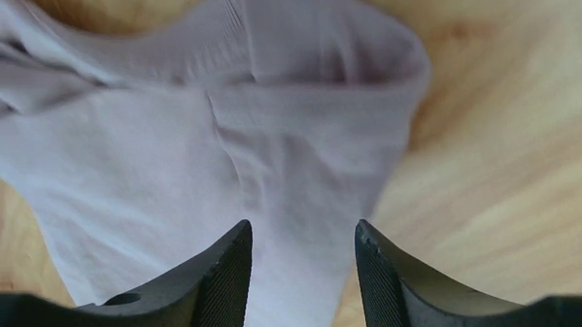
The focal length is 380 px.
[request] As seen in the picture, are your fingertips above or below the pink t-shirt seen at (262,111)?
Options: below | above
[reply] below
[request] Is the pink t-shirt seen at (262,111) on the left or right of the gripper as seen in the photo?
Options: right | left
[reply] left
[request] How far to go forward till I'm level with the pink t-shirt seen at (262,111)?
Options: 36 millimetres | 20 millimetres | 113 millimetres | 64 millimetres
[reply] 36 millimetres
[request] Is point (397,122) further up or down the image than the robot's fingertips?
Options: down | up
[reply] up
